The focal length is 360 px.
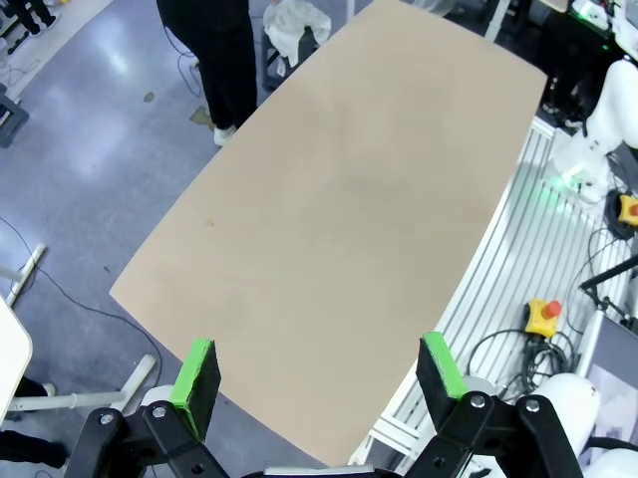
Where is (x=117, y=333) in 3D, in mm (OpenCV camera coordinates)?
(-979, 427, 1558)

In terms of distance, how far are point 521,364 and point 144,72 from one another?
2618 mm

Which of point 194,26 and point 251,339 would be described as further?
point 194,26

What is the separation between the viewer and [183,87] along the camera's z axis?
6.615 ft

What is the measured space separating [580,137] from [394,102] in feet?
1.785

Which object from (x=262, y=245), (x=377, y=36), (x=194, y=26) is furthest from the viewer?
(x=194, y=26)

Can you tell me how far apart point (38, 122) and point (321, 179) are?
2595mm

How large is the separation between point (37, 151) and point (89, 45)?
1.094 m

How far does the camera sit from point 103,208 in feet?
5.807

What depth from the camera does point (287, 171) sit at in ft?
2.538

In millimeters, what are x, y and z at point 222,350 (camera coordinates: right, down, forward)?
(-180, 199, 659)

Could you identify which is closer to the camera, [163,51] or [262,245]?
[262,245]

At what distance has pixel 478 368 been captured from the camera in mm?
754

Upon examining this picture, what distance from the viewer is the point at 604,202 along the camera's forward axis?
866 mm

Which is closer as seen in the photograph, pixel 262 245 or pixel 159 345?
pixel 262 245

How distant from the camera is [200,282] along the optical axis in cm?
70.1

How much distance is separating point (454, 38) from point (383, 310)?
83.8 cm

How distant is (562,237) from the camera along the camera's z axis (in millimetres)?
851

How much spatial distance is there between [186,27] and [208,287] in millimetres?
931

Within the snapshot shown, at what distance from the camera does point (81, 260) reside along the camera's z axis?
168.1cm

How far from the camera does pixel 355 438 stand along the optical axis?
599mm

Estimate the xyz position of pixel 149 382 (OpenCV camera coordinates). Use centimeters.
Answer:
(-78.3, 63.9, 148.5)

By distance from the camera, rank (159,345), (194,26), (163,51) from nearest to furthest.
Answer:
(194,26)
(159,345)
(163,51)
